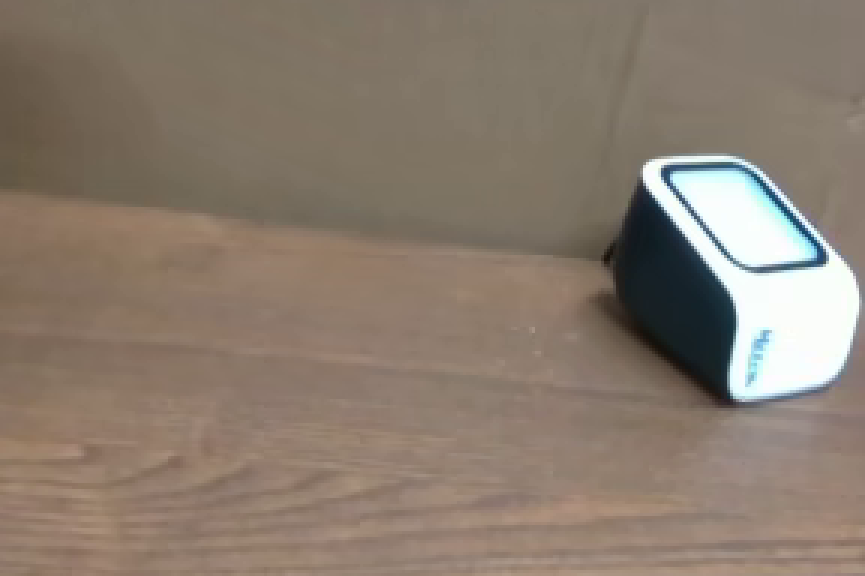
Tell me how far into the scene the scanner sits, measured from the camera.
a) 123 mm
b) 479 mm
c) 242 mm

b) 479 mm

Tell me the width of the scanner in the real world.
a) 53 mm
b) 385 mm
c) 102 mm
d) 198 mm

c) 102 mm

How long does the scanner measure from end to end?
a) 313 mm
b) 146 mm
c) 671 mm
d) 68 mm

b) 146 mm

